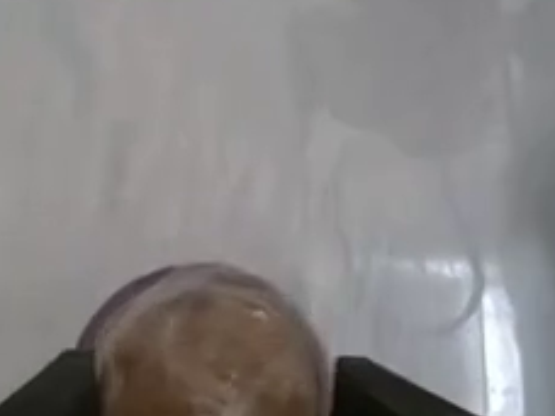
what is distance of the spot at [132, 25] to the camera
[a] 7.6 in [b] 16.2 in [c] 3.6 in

[a] 7.6 in

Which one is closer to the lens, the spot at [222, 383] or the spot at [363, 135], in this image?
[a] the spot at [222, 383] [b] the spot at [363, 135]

[a] the spot at [222, 383]

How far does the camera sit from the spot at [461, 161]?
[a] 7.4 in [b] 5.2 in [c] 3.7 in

[a] 7.4 in

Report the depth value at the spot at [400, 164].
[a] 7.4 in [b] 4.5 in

[a] 7.4 in

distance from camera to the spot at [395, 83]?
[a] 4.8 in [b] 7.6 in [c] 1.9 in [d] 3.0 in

[b] 7.6 in

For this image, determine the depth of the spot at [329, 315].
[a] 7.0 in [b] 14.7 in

[a] 7.0 in

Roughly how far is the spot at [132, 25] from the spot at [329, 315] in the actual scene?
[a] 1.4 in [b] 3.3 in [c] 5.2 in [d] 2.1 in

[b] 3.3 in

